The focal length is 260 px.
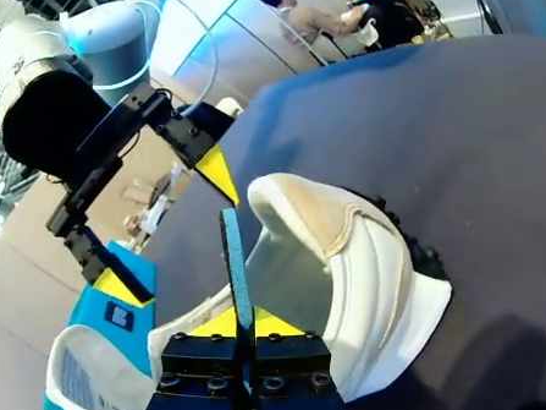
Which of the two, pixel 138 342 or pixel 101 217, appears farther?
pixel 101 217

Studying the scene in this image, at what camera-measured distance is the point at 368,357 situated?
0.304 feet

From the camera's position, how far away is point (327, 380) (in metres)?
0.07

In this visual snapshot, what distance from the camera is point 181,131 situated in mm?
155

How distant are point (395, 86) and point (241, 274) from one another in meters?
0.31

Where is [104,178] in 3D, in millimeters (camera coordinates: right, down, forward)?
(-122, -20, 158)

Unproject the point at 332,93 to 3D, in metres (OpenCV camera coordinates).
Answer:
(0.108, -0.194, 0.418)

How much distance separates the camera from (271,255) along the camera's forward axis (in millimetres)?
144

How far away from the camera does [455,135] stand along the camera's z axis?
0.18 meters

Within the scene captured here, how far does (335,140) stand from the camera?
32.8 centimetres

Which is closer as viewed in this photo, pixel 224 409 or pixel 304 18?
pixel 224 409

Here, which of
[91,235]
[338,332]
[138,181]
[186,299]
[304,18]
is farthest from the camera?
[138,181]

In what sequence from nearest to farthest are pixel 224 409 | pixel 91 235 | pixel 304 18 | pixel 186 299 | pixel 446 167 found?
pixel 224 409 < pixel 91 235 < pixel 446 167 < pixel 186 299 < pixel 304 18

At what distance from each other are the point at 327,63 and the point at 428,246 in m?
2.02

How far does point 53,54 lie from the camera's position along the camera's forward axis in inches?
5.19

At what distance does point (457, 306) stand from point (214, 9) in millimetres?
1868

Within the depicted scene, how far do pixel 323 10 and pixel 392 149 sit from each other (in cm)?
233.1

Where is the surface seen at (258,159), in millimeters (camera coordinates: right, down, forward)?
(-28, -87, 494)

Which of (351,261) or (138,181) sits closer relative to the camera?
(351,261)

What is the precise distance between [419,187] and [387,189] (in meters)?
0.03

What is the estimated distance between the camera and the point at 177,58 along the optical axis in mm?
1561

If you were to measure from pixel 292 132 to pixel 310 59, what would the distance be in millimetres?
1863

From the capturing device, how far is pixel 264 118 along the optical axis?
2.088ft
